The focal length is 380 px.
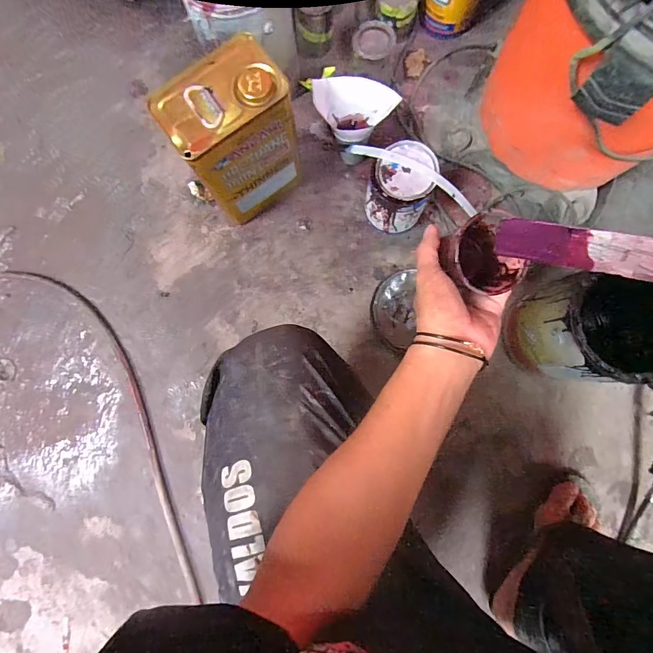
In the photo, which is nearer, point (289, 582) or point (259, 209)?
point (289, 582)

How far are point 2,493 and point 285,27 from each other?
2.948 ft

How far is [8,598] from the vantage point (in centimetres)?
62.2

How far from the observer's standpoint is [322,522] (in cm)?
28.7

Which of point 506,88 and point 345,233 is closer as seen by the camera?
point 506,88

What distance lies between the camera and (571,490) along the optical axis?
2.007ft

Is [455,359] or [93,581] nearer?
[455,359]

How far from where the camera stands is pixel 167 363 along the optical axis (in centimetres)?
67.9

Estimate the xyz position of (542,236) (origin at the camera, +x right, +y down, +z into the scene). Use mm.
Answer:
(170, -71, 300)

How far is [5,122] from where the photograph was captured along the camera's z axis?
686mm

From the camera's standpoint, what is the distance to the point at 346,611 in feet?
0.905

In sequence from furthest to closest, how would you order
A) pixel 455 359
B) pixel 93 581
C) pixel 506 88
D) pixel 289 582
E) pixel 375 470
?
pixel 93 581, pixel 506 88, pixel 455 359, pixel 375 470, pixel 289 582

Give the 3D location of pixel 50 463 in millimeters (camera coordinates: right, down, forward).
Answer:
(-477, 236, 658)

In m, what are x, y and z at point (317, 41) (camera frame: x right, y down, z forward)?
(-0.016, -0.495, 0.660)

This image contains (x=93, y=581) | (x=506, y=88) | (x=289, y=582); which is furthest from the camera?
(x=93, y=581)

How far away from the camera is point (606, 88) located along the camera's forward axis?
0.395m

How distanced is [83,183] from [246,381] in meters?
0.576

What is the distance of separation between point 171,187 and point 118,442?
0.465 m

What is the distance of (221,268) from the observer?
0.698m

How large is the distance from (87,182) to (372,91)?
52.4cm

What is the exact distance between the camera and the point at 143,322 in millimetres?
680

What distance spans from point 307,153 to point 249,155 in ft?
0.726

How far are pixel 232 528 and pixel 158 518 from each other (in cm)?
40.2
